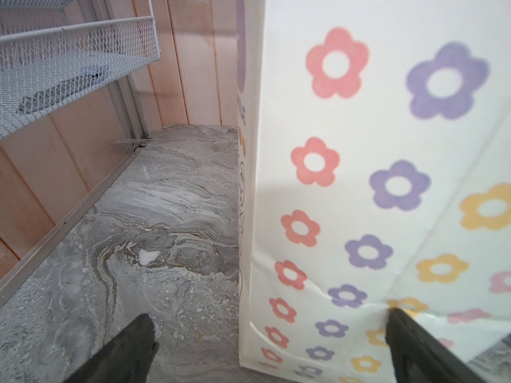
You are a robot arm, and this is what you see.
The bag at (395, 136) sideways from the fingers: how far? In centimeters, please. 3.2 centimeters right
